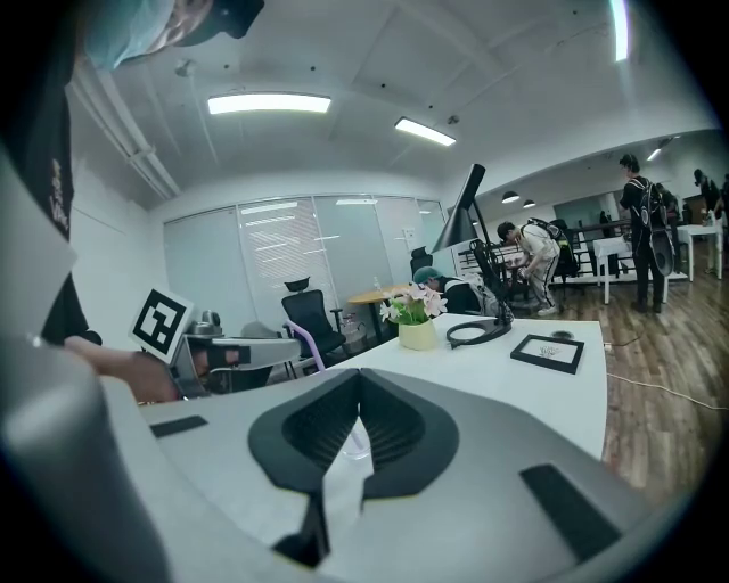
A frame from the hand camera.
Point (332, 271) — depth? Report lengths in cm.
252 centimeters
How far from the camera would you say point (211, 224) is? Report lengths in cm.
179 centimeters
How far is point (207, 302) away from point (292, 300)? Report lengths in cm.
114 centimeters
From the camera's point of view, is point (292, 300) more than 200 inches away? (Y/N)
N
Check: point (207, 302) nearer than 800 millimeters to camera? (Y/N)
N
